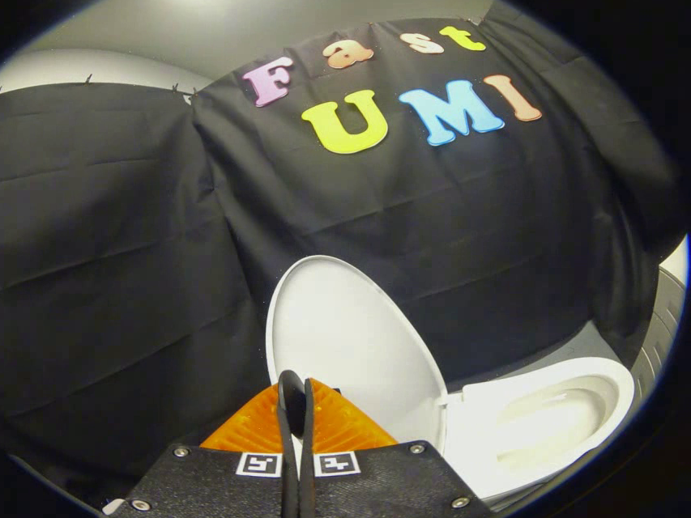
Prompt: Ranking the spot at pixel 182,204 and the spot at pixel 144,256 by distance from the camera, which comes out farther?
Response: The spot at pixel 182,204.

Prompt: Ranking the spot at pixel 341,123 and the spot at pixel 150,265 by distance from the camera, which comes out farther?
Response: The spot at pixel 341,123.

Prompt: Ranking the spot at pixel 296,125 and the spot at pixel 177,264 by distance from the camera, which comes out farther?
Response: The spot at pixel 296,125.

Prompt: Depth of the spot at pixel 112,129 from the viewer? Spell it out.
Response: Five hundred eighty-five millimetres.

Prompt: From the spot at pixel 182,204, how far is the spot at pixel 144,256? Spell it out.
Response: Two hundred ninety millimetres.

Prompt: Not the pixel distance, the real one: how far is the spot at pixel 296,125 from the spot at pixel 177,264? Spell it out.
Response: Seven hundred sixty-five millimetres.

